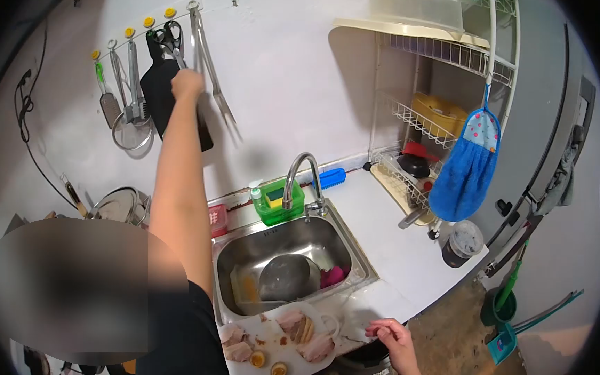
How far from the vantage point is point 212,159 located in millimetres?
628

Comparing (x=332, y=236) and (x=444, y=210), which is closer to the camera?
(x=444, y=210)

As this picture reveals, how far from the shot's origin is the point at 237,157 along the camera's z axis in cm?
64.7

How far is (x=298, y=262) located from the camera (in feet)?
2.218

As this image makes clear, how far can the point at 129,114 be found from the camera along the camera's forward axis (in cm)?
39.9

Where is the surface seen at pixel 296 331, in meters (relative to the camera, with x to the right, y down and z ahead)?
(-0.004, 0.345, 0.427)

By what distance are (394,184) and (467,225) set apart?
0.350 meters

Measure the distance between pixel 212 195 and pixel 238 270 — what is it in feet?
0.928

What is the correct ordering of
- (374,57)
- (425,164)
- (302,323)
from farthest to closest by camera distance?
(425,164) > (374,57) > (302,323)

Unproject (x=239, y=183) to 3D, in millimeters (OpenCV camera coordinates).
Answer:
(-209, -15, 721)

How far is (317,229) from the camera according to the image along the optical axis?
0.751m

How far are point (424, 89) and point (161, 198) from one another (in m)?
0.875

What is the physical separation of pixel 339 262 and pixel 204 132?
0.575m

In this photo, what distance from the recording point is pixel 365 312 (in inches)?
17.93

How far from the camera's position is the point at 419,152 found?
78.5 centimetres

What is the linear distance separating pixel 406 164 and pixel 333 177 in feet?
0.955

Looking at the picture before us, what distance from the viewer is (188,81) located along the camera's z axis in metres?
0.313

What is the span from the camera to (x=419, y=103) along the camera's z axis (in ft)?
1.763

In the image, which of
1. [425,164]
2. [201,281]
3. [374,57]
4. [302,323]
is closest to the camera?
[201,281]

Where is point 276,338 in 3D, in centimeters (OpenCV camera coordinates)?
(-5.5, 36.7, 42.1)

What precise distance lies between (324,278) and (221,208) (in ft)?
1.441

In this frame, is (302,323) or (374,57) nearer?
(302,323)

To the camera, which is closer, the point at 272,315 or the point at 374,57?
the point at 272,315
